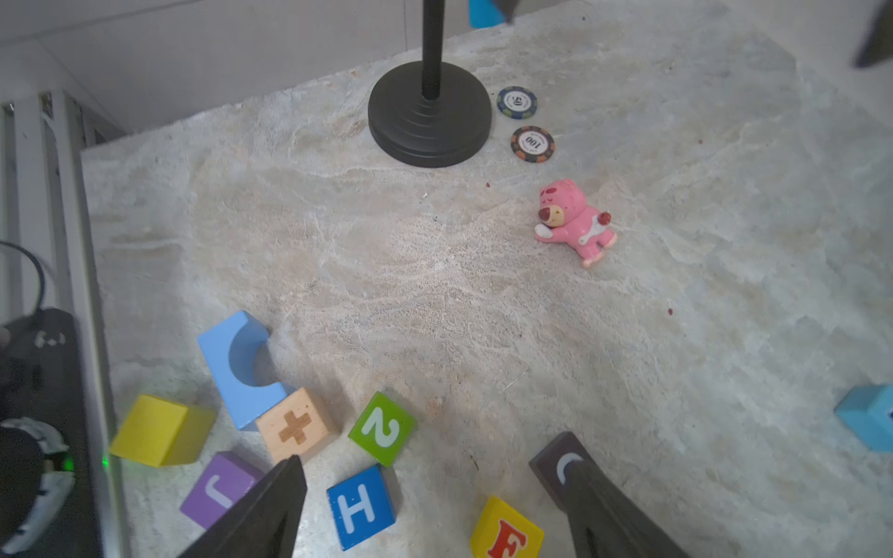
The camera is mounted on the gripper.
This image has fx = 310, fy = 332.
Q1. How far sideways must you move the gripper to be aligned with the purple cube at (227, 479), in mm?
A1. left: 114 mm

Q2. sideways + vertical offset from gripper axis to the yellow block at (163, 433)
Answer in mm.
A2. left: 146 mm, then down: 49 mm

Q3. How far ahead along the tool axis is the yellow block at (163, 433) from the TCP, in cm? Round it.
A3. 5 cm

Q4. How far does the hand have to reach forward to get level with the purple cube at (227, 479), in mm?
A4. 48 mm

